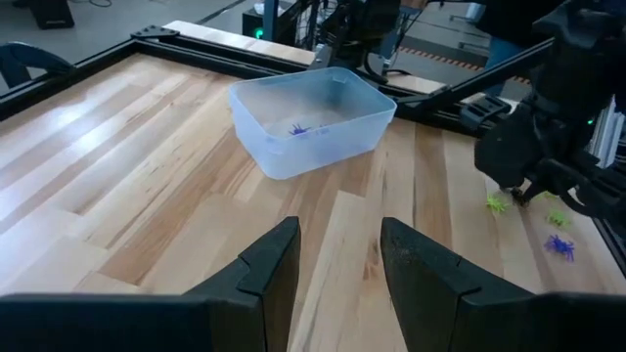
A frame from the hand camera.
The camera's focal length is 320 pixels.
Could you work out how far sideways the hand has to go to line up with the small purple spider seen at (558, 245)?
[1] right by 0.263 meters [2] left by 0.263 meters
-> 1
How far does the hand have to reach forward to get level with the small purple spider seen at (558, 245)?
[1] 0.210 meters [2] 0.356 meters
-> 1
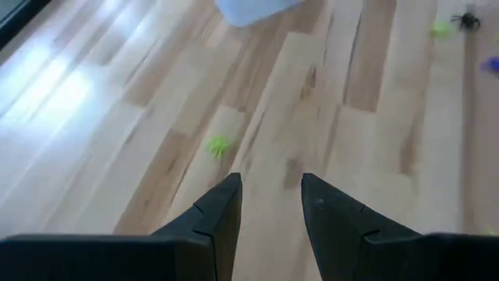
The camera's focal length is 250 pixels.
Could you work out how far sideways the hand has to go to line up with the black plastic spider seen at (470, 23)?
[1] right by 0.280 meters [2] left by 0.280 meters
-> 1
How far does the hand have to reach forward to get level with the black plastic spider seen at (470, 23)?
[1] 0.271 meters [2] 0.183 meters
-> 1
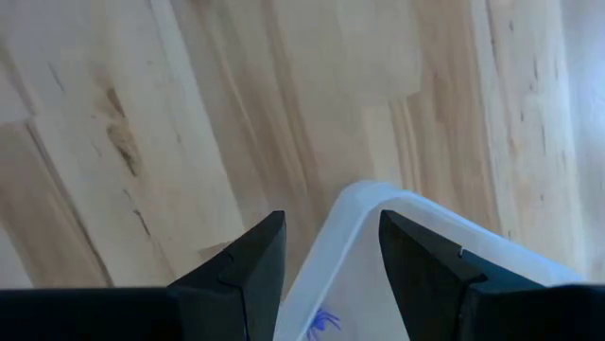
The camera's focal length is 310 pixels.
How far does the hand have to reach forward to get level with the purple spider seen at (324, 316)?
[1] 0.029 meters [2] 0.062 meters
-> 2
